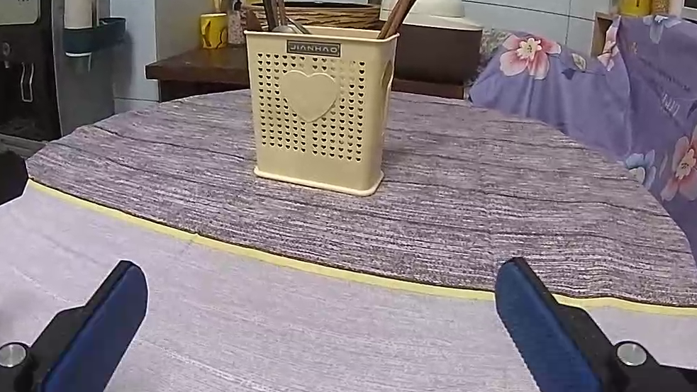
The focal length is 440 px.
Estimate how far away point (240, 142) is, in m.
0.557
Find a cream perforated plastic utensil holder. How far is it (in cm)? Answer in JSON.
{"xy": [321, 88], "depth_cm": 40.3}
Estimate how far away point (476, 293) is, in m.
0.286
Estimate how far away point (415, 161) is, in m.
0.507
